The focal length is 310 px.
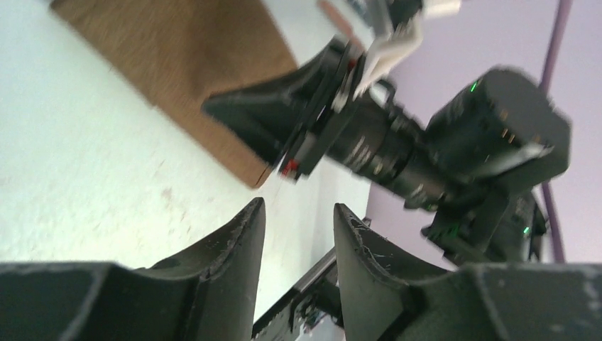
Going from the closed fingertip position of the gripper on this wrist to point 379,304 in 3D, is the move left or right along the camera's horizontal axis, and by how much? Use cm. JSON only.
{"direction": "right", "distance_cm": 1.6}

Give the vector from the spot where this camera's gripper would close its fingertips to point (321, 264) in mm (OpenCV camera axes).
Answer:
(44, 182, 509)

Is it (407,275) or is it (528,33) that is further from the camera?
(528,33)

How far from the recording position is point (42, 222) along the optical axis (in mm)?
203

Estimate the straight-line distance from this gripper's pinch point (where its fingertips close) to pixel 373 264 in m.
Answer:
0.078

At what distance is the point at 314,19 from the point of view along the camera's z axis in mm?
412

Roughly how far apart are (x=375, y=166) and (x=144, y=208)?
0.199 meters

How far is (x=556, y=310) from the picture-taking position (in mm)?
31

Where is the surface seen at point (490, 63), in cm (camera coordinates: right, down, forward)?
(40.1, -23.1, 64.4)

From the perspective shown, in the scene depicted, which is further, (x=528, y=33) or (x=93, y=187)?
(x=528, y=33)

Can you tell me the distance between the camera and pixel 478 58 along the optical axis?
653 millimetres

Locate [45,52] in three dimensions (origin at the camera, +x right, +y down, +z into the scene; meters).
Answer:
(-0.156, -0.072, 0.183)

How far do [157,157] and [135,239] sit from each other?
7.5 centimetres

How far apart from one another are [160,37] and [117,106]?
61mm

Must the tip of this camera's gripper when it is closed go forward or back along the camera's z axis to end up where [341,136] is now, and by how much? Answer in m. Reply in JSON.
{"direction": "forward", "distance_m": 0.067}

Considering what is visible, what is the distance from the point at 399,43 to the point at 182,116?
188 millimetres

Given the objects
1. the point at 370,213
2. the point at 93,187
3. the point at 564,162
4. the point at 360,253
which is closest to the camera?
the point at 360,253

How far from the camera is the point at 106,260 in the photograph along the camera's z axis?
24.8 centimetres

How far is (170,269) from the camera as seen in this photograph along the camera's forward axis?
6.8 cm

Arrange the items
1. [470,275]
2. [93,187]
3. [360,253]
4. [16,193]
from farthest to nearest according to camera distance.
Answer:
[93,187] > [16,193] > [360,253] > [470,275]

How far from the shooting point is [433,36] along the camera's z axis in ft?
2.260

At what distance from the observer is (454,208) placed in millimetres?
234

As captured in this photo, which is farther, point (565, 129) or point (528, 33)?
point (528, 33)

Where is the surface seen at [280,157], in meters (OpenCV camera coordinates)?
(-0.018, -0.012, 0.243)

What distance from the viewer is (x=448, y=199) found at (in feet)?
0.762

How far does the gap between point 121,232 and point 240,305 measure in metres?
0.217

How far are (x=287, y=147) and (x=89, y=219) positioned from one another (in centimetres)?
15.9
